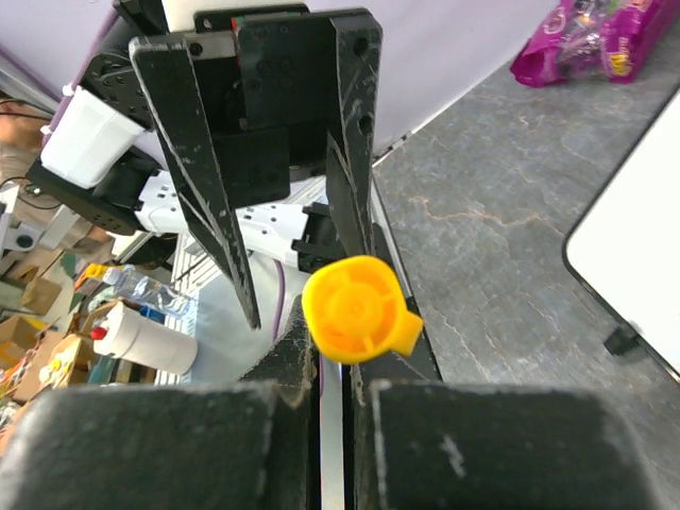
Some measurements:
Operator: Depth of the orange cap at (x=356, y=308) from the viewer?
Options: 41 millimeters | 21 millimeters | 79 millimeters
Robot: 79 millimeters
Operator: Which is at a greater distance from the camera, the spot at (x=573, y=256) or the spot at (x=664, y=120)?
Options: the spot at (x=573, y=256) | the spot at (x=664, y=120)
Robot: the spot at (x=573, y=256)
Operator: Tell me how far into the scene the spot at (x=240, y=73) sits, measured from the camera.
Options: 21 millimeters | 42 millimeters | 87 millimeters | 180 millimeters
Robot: 180 millimeters
